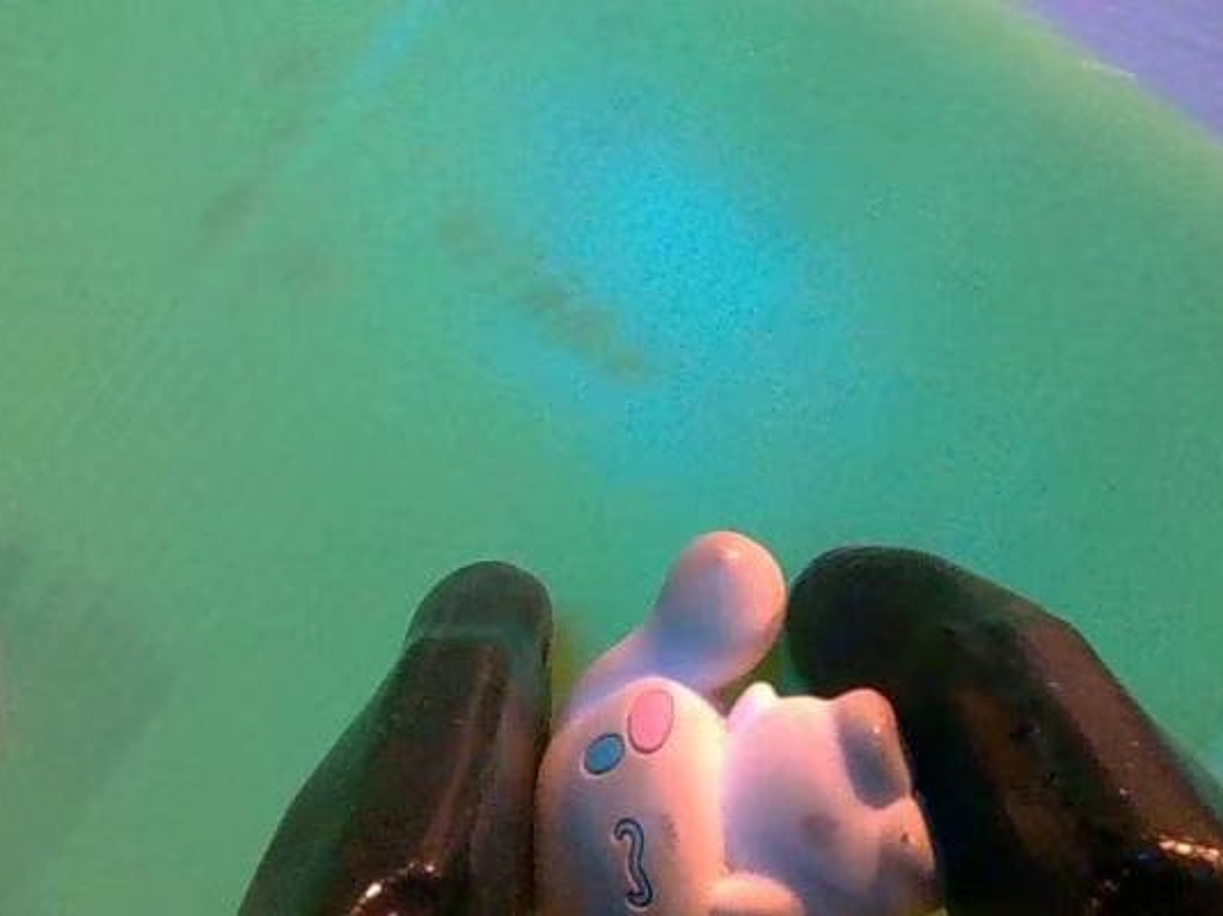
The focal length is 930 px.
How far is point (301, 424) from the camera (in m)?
0.12
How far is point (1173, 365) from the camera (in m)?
0.11
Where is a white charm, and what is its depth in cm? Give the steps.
Location: (724, 839)
Edge pixels: (550, 751), (935, 900)
Size in the image = sqrt((935 - 550)^2 + (900 - 751)^2) = 413 px
Real size: about 3.5 cm
Distance = focal length * real size / size in the image = 930 * 3.5 / 413 = 7.9 cm
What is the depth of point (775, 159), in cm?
11.8
